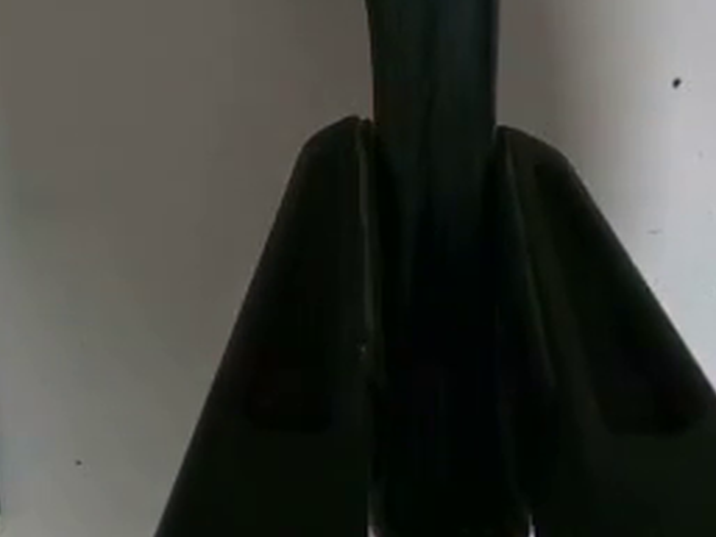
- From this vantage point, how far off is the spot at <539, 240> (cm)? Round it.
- 10 cm
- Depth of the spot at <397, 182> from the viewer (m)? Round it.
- 0.12 m
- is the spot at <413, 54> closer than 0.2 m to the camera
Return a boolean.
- True
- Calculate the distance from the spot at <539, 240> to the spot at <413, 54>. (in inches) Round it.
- 1 in
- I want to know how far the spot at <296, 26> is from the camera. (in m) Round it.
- 0.15 m
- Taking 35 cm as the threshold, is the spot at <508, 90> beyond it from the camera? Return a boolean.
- False
